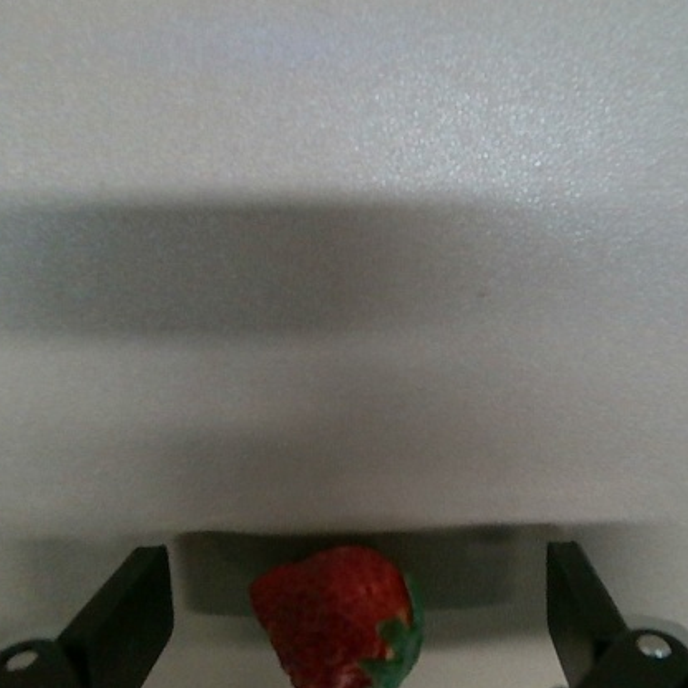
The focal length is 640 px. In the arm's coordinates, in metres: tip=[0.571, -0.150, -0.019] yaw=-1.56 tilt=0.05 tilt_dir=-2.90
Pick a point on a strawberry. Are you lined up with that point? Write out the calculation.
Strawberry: at (338, 612)
Going straight down, the gripper lands at: (360, 559)
Gap right in the picture ≈ -0.003 m
Gap up in the picture ≈ 0.006 m, ignoring height (the point only appears below the landing spot because of the viewpoint)
Picture right, in the arm's axes = (cos(yaw), sin(yaw)) = (cos(-1.56), sin(-1.56)) = (0.011, -1.000)
Picture up, in the arm's axes = (-sin(yaw), cos(yaw)) = (1.000, 0.011)
Move = gap right × picture right + gap up × picture up = -0.003 × (0.011, -1.000) + 0.006 × (1.000, 0.011) = (0.006, 0.003) m
New position = tip + move = (0.571, -0.150) + (0.006, 0.003) = (0.577, -0.147) m
Length of the move = √(0.006² + 0.003²) = 0.007 m
Lined up (within 0.02 m)? 0.007 < 0.02, so yes
